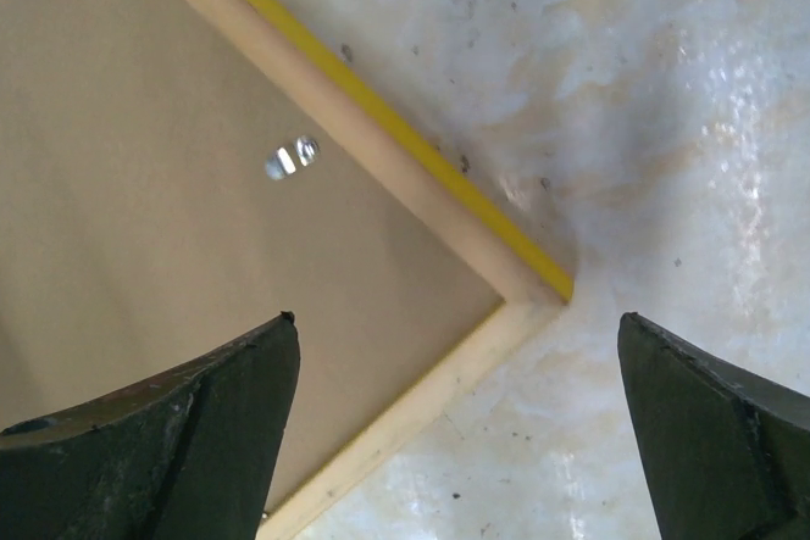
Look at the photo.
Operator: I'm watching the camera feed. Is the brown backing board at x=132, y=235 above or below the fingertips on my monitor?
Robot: above
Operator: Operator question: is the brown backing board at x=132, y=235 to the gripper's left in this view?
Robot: yep
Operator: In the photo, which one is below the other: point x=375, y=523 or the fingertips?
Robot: point x=375, y=523
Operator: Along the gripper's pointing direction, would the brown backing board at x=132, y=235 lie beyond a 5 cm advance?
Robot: yep
